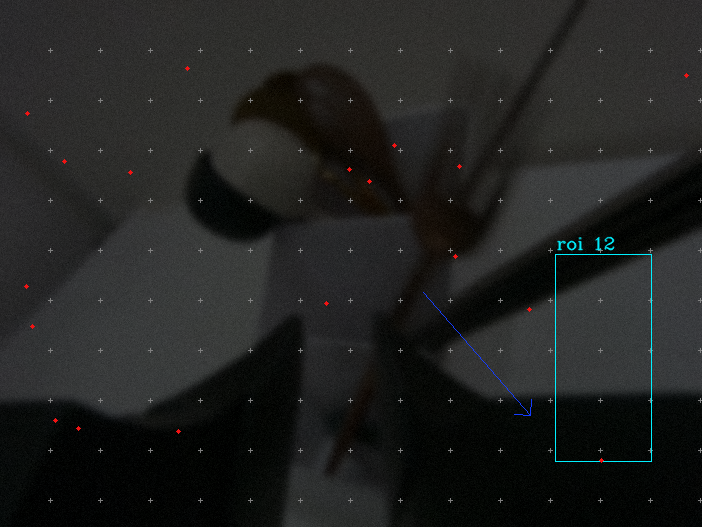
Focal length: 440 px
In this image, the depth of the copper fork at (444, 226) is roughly 16.2 centimeters.
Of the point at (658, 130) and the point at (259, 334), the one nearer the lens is the point at (259, 334).
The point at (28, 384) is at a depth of 43.2 centimeters.
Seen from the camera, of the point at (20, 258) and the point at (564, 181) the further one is the point at (20, 258).
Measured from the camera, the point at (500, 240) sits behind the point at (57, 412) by 26.9 centimeters.
